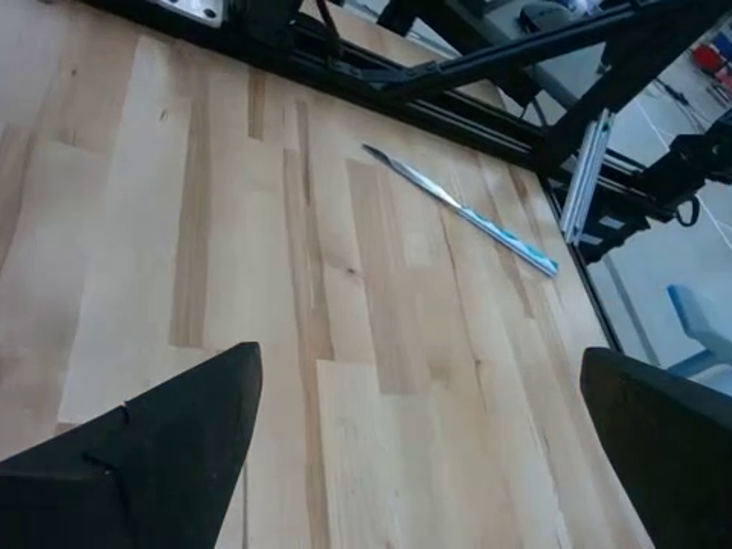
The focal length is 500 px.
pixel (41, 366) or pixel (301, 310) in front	Pixel (41, 366).
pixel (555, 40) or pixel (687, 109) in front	Pixel (555, 40).
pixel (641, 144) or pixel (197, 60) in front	Pixel (197, 60).
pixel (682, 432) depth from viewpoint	0.08 m.
